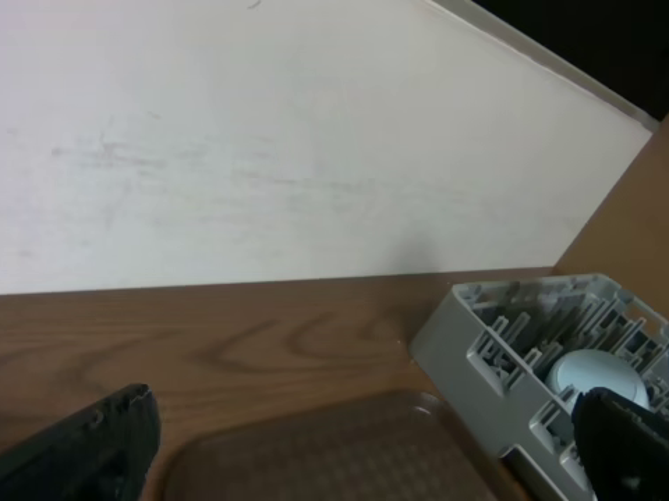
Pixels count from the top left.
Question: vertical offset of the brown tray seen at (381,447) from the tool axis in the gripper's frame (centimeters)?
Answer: down 28.5

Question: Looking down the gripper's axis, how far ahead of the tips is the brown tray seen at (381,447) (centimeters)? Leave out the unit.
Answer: 23.2

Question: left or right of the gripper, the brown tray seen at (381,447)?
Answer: right

